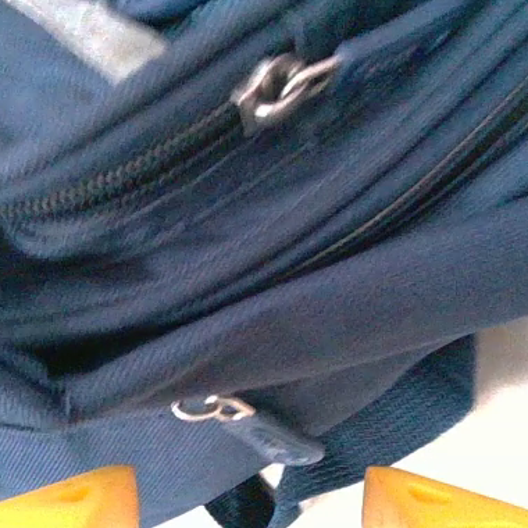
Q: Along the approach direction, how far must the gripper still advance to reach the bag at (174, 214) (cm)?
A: The bag is 1.8 centimetres ahead.
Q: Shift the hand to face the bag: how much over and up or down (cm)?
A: Approximately 1.3 centimetres left and 4.4 centimetres up.
